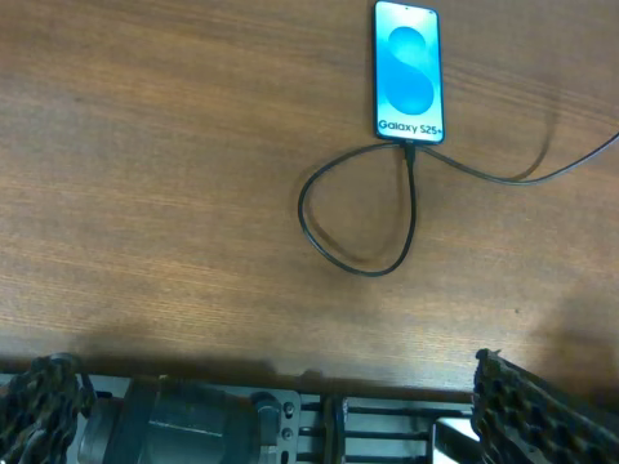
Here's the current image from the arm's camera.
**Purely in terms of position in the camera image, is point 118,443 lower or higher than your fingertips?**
lower

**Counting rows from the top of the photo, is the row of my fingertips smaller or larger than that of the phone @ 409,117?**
larger

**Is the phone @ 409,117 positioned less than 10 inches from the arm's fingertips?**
no

